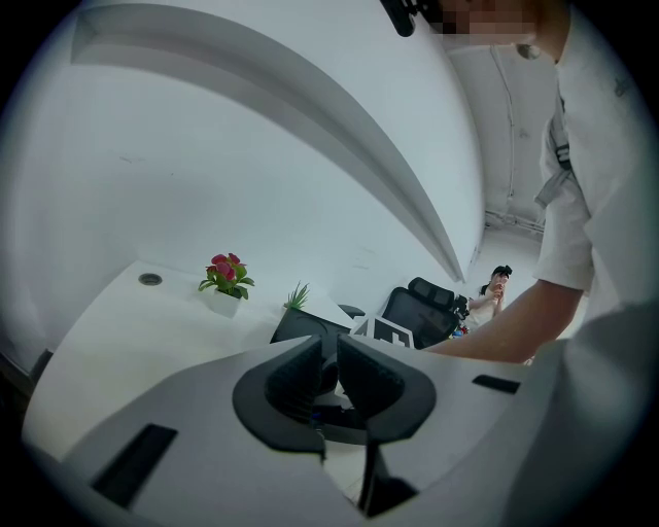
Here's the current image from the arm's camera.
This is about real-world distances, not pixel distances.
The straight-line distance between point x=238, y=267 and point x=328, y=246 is 16.1 in.
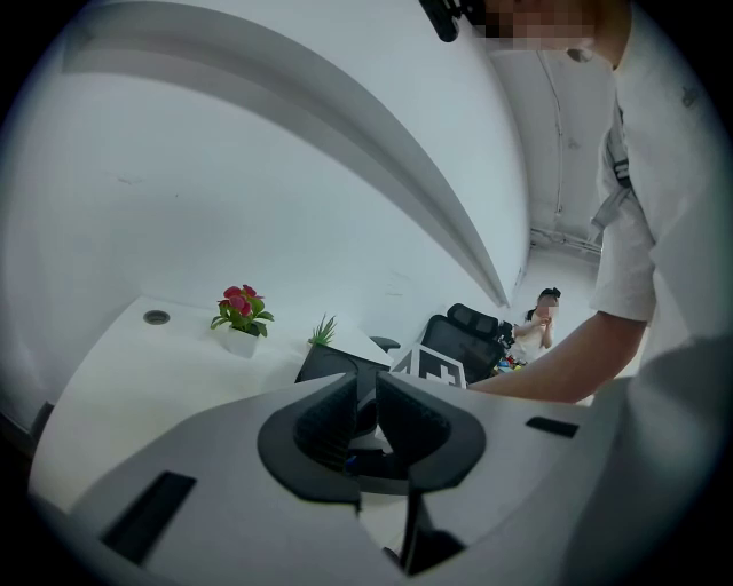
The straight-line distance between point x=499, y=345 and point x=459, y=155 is 41.2 in.
